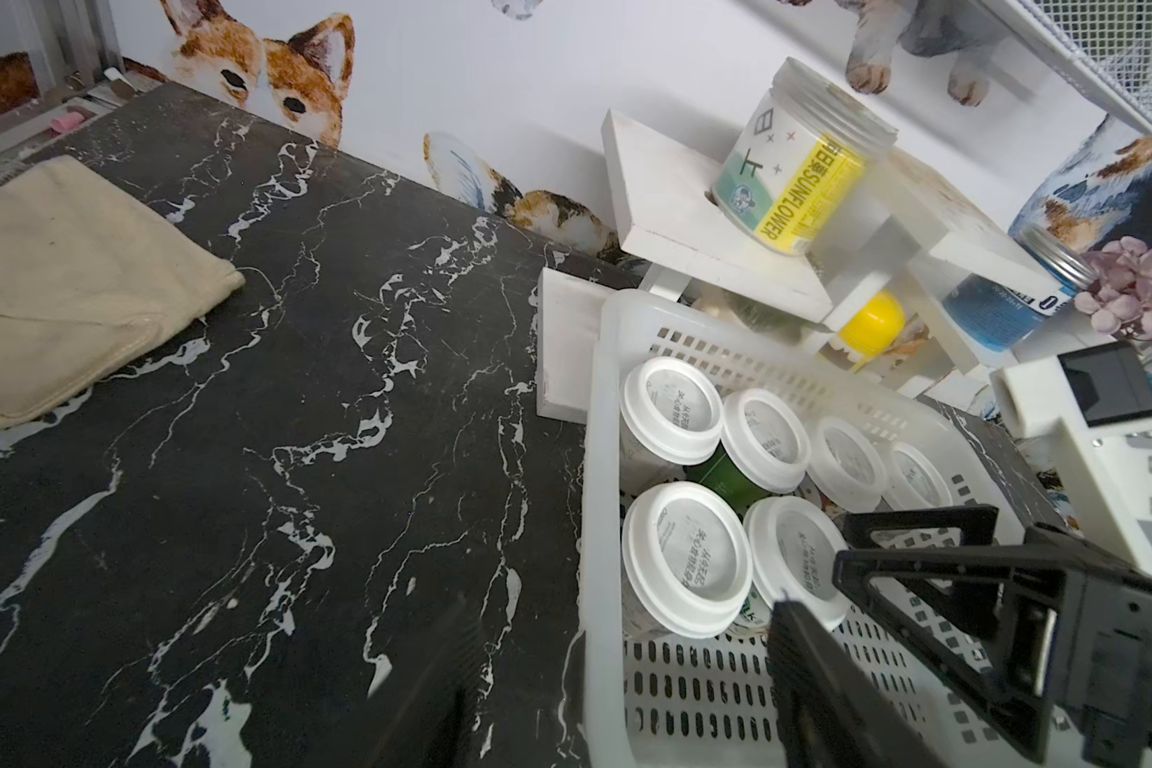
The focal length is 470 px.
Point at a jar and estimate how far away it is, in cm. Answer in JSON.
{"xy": [809, 141], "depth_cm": 27.6}
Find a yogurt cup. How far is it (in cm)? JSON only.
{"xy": [683, 538], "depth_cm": 23.8}
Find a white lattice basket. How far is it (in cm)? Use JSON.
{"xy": [678, 730], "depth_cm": 25.5}
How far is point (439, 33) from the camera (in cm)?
39.9
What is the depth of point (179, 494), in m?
0.23
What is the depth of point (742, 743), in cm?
26.6
